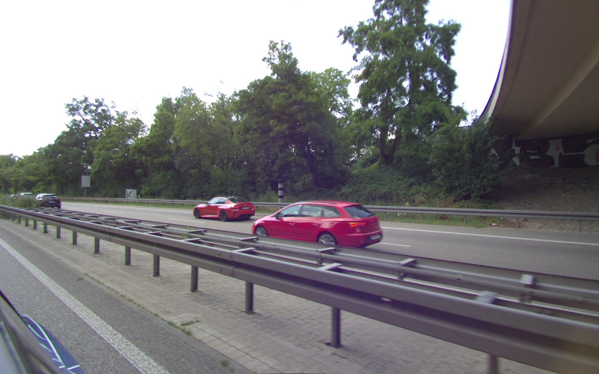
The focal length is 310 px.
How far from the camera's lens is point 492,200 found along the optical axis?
688 inches

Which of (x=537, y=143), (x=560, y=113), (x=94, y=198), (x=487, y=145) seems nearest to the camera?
(x=560, y=113)

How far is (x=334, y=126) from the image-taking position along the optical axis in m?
23.6

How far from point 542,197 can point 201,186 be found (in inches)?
1166

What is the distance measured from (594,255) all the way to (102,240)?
1490 cm

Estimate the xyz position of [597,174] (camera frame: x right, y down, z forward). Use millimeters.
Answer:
(16169, -601, 16611)

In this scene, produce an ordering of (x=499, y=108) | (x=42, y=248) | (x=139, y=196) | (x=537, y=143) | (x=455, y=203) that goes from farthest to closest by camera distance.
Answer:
(x=139, y=196) > (x=537, y=143) > (x=455, y=203) > (x=499, y=108) > (x=42, y=248)

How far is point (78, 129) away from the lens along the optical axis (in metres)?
57.0

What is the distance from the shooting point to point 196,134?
92.6ft

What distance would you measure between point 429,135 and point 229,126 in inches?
704

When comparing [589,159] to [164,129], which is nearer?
[589,159]

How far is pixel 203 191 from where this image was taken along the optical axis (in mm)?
34110

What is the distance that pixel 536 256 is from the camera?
26.5 ft

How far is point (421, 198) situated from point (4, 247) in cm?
1922

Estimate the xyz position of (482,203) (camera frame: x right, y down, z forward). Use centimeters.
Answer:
(1035, 93, 1717)

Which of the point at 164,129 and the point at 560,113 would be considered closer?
the point at 560,113

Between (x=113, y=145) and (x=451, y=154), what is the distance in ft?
146

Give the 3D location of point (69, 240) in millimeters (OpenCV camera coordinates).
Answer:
(-7681, 1801, 10599)

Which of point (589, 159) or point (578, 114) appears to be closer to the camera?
point (578, 114)

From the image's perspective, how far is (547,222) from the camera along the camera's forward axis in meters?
14.8

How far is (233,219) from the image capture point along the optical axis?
676 inches

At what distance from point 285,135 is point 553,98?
13647 millimetres

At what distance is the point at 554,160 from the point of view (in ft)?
62.0
